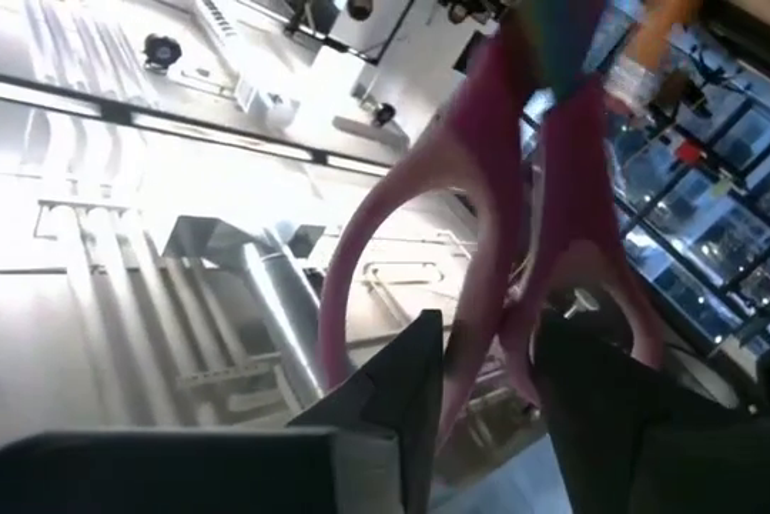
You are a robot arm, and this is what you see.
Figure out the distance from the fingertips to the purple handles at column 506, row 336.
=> roughly 0.002 m
